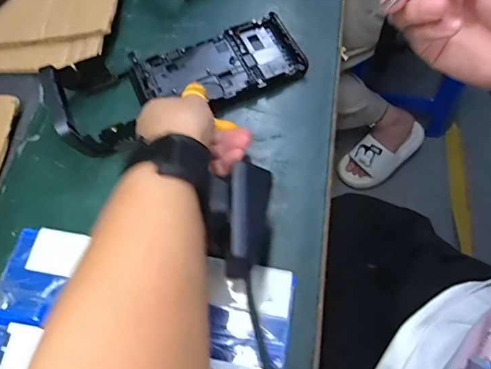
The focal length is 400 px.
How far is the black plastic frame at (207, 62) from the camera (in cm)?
35.9
